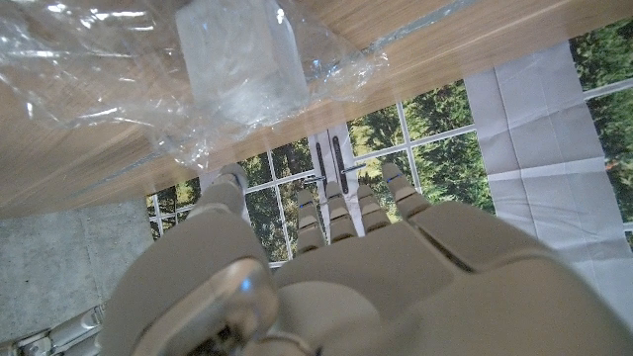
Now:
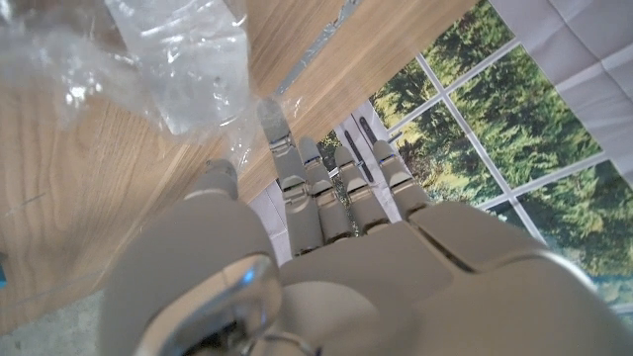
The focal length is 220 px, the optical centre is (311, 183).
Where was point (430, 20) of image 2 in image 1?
[416, 82]
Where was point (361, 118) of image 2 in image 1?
[335, 137]
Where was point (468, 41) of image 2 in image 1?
[440, 109]
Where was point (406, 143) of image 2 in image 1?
[366, 175]
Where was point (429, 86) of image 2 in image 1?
[399, 134]
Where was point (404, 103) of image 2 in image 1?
[375, 139]
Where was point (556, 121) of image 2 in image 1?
[480, 202]
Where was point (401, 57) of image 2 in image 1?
[385, 100]
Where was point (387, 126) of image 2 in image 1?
[355, 153]
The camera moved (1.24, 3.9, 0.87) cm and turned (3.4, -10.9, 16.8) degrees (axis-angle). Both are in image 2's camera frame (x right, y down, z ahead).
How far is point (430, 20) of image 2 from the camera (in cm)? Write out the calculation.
Match in image 1: (416, 82)
Lens distortion: small, but non-square pixels can throw off triangulation
Estimated depth ≈ 32.8 cm
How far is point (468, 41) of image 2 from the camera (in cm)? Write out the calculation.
Match in image 1: (440, 109)
Lens distortion: small, but non-square pixels can throw off triangulation
Estimated depth ≈ 37.7 cm
